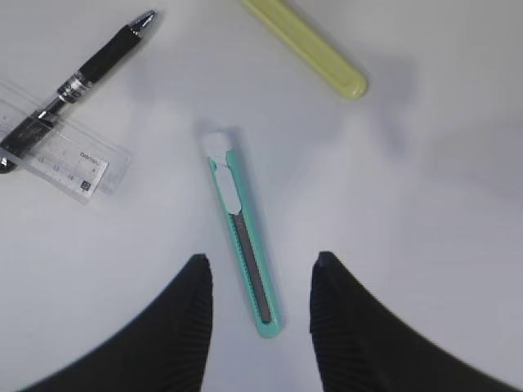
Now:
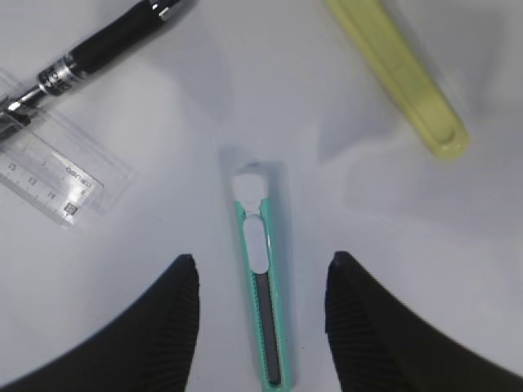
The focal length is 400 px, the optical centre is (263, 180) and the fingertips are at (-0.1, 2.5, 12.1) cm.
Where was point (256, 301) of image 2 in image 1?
[237, 242]
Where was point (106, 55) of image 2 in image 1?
[104, 65]
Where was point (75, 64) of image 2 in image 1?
[83, 77]
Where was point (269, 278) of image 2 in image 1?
[243, 218]
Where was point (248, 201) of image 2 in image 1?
[216, 155]
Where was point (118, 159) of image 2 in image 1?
[119, 147]
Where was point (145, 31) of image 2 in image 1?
[129, 47]
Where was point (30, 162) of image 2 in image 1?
[54, 154]
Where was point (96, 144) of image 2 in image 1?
[102, 139]
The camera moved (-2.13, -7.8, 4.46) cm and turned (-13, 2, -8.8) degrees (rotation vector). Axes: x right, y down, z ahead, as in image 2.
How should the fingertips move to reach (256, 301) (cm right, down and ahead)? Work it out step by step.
In image 1: (237, 242)
Lens distortion: small
With the camera's turn undone = (237, 242) rotated by (13, -2, 8.8) degrees = (221, 145)
Parallax in y = 145 - 301 = -156 px
Pixels from centre = 145 - 180 = -35 px
Depth = (focal length · move down - pixels from centre · move ahead) / parallax = (400 · (-7.8) - (-35) · 4.46) / (-156) = (-3120 - (-156.1)) / (-156) = -2963.9 / (-156) = 19.0 cm
Right of the camera = (x - centre x) · depth / focal length = (256 - 263) · 19.0 / 400 = -0.3 cm
Down from the camera = (y - centre y) · depth / focal length = (301 - 180) · 19.0 / 400 = 5.7 cm
From the fingertips = (right, down, depth) - fingertips = (-0.3, 5.7, 19.0) - (-0.1, 2.5, 12.1) = (-0.2, 3.2, 6.9) cm
Between the fingers? no
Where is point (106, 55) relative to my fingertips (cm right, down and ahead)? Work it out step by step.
In image 1: (104, 65)
Lens distortion: small
With the camera's turn undone = (104, 65) rotated by (13, -2, 8.8) degrees = (99, -73)
Parallax in y = -73 - 55 = -128 px
Pixels from centre = -73 - 180 = -253 px
Depth = (focal length · move down - pixels from centre · move ahead) / parallax = (400 · (-7.8) - (-253) · 4.46) / (-128) = (-3120 - (-1128.38)) / (-128) = -1991.62 / (-128) = 15.6 cm
Right of the camera = (x - centre x) · depth / focal length = (106 - 263) · 15.6 / 400 = -6.1 cm
Down from the camera = (y - centre y) · depth / focal length = (55 - 180) · 15.6 / 400 = -4.9 cm
From the fingertips = (right, down, depth) - fingertips = (-6.1, -4.9, 15.6) - (-0.1, 2.5, 12.1) = (-6.0, -7.4, 3.5) cm
Between the fingers? no
